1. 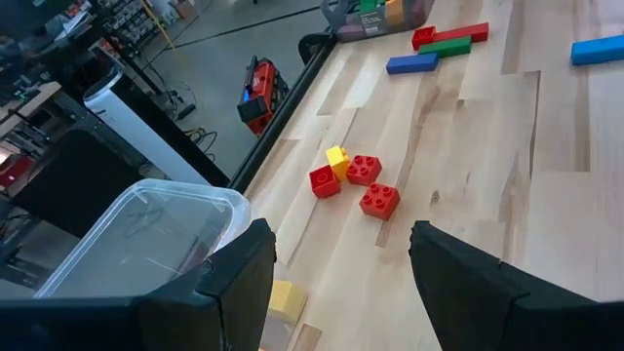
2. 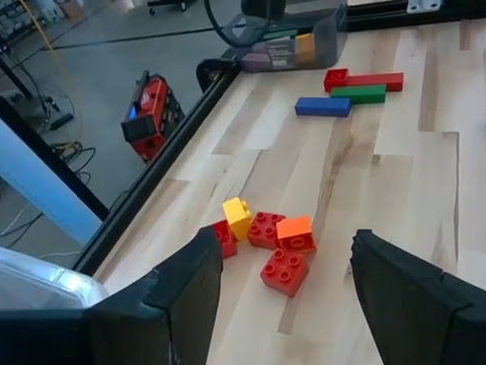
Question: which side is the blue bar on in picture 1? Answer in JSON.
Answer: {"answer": "right"}

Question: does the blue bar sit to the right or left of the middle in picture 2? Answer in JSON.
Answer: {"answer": "right"}

